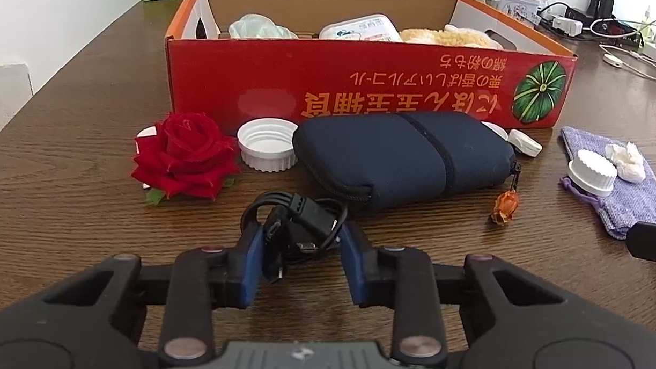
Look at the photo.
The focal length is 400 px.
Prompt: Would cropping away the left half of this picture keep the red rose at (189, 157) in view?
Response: no

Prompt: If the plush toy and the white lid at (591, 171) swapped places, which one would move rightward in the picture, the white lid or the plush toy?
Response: the plush toy

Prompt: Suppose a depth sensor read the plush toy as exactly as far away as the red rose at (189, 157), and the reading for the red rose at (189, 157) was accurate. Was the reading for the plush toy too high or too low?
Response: too low

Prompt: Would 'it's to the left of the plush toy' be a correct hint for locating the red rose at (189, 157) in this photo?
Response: yes

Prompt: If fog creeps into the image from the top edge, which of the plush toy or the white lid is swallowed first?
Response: the plush toy

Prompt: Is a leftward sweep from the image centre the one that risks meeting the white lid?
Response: no

